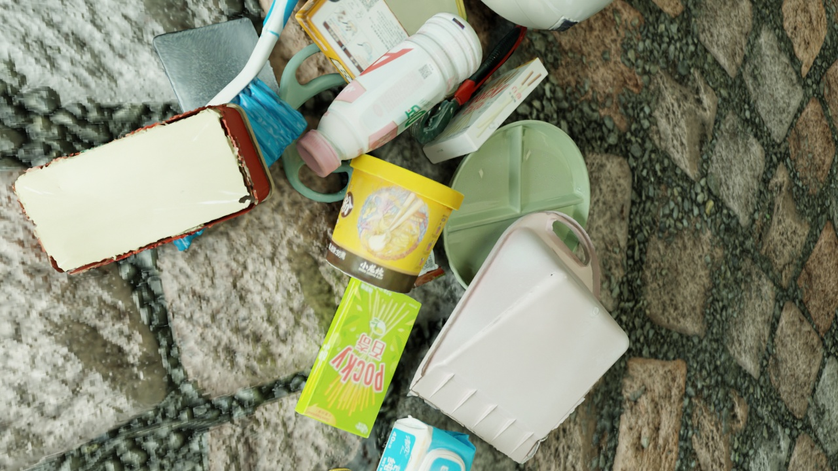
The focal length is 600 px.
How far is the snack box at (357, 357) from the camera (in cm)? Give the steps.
Edge pixels: (387, 290), (331, 426)
True size ≈ 15.6 cm
Apparent size = √((387 − 331)² + (426 − 290)²) = 147 px
Depth = focal length × true size / apparent size = 600 × 15.6 / 147 = 63.7 cm
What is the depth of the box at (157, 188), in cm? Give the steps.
Edge pixels: (34, 229), (260, 147)
True size ≈ 18.2 cm
Apparent size = √((260 − 34)² + (229 − 147)²) = 240 px
Depth = focal length × true size / apparent size = 600 × 18.2 / 240 = 45.5 cm
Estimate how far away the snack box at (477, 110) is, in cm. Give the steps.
Edge pixels: (432, 163), (539, 59)
True size ≈ 17.7 cm
Apparent size = √((539 − 432)² + (163 − 59)²) = 149 px
Depth = focal length × true size / apparent size = 600 × 17.7 / 149 = 71.3 cm
